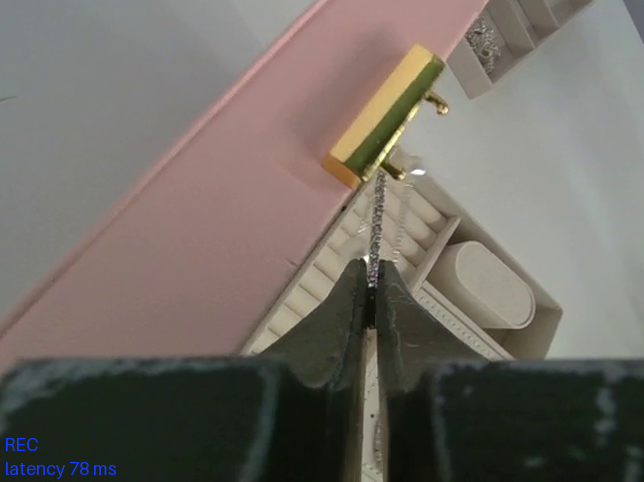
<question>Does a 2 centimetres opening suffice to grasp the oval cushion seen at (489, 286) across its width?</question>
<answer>nope</answer>
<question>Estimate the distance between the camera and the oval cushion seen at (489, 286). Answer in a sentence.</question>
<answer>The estimated depth of the oval cushion seen at (489, 286) from the camera is 30.9 centimetres.</answer>
